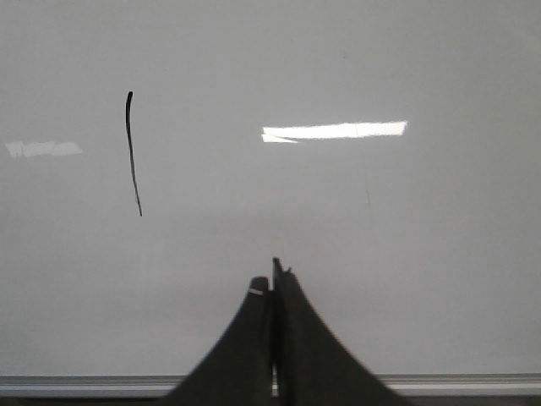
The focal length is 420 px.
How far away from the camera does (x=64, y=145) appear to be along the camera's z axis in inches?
14.31

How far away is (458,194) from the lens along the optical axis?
0.348 meters

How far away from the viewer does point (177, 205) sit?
0.361 meters

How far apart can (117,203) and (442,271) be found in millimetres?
285

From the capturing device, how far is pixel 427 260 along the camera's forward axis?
0.354m

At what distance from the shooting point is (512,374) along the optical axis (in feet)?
1.173

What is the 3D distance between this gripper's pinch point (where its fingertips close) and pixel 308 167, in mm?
244

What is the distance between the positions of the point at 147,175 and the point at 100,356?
168 mm

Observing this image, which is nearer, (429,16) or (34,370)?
(429,16)

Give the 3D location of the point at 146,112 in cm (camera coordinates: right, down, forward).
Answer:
(-10.4, -6.9, 35.7)

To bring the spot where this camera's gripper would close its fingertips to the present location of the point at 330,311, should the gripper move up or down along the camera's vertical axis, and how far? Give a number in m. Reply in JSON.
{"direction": "down", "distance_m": 0.071}

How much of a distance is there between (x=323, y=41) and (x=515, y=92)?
0.161m

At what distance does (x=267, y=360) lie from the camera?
0.252 ft

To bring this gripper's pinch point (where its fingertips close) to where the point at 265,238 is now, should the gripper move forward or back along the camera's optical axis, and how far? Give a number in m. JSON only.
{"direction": "forward", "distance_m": 0.243}

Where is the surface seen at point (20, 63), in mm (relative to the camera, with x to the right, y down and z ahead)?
(-213, -112, 361)

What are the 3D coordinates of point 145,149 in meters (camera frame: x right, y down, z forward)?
(-0.105, -0.038, 0.359)

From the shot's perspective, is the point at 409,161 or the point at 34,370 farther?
the point at 34,370

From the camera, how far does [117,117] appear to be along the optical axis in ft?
1.178

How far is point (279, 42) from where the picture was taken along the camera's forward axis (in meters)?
0.347

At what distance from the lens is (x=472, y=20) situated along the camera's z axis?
0.338m

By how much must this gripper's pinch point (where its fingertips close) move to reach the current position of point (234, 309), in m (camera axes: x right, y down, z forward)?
(-0.032, 0.070, 0.250)

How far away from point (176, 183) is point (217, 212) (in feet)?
0.143

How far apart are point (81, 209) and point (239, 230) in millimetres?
140

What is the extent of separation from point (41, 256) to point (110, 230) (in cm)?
6.7
